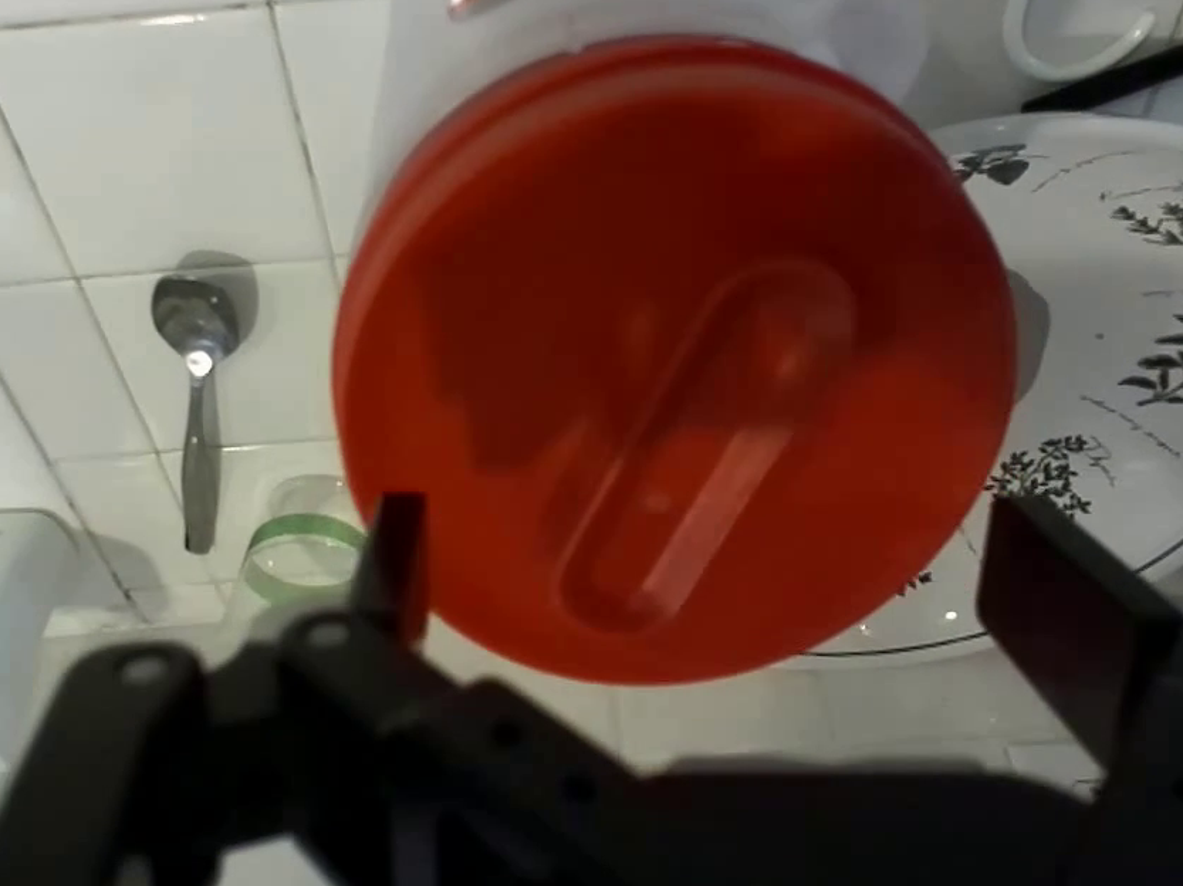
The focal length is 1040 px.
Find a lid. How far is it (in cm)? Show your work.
Position in the image: (511, 398)
Endpoints: (333, 372), (1012, 346)
Size in pixels = √((1012 - 333)² + (372 - 346)²) = 679 px
Actual size ≈ 11.2 cm
Distance = focal length × actual size / size in pixels = 1040 × 11.2 / 679 = 17.2 cm
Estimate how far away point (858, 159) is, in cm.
15.2
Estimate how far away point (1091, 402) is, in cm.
49.5
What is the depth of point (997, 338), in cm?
17.0
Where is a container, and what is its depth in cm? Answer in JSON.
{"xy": [597, 16], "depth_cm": 17.5}
